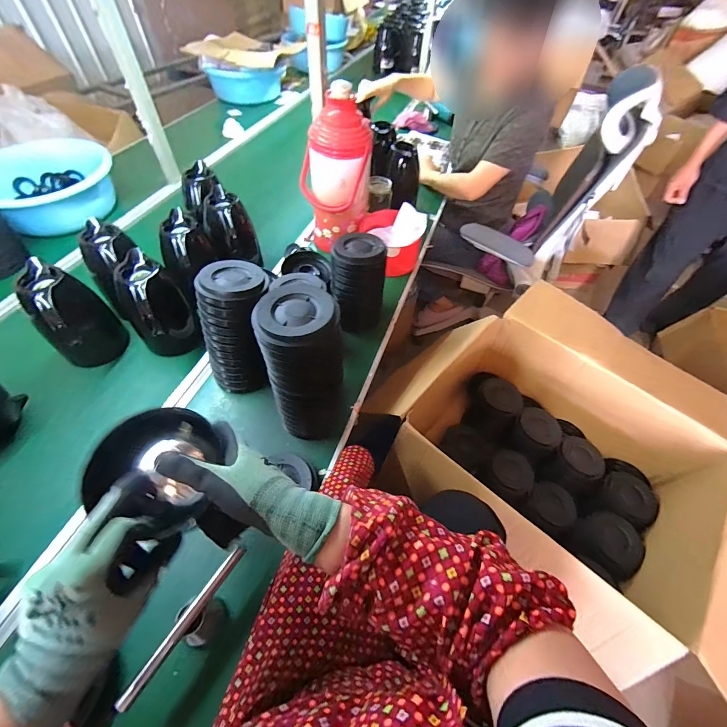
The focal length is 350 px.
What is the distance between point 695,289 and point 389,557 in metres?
1.953

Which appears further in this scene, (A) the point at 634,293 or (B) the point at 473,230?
(A) the point at 634,293

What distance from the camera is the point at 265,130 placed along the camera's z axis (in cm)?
149.4

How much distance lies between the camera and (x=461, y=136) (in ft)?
3.831

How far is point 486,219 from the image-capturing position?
4.317 feet

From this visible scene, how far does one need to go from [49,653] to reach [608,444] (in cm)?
120.8

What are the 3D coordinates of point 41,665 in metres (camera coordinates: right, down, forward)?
(-0.238, 0.223, 0.267)

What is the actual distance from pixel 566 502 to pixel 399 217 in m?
0.883

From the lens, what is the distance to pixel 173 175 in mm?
1181

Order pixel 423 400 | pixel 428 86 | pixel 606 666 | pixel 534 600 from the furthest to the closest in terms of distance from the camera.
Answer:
pixel 428 86 → pixel 423 400 → pixel 606 666 → pixel 534 600

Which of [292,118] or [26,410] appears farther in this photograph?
[292,118]

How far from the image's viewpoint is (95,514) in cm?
31.6

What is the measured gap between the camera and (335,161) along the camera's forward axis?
0.852 metres

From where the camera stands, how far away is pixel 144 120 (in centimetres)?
106.6

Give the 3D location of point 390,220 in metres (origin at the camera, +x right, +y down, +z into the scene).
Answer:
(0.079, -0.417, 1.002)

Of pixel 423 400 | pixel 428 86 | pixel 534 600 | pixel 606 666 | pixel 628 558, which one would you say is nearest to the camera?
pixel 534 600

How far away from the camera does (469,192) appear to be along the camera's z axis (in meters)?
1.156

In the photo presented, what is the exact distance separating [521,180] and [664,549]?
1.127 m

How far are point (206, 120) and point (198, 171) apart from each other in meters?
1.106

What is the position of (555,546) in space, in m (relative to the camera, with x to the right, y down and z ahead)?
(0.356, 0.338, 0.644)

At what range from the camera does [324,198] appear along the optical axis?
2.976 feet

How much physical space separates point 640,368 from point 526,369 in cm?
27.9

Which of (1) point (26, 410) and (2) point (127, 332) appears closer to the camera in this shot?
(1) point (26, 410)
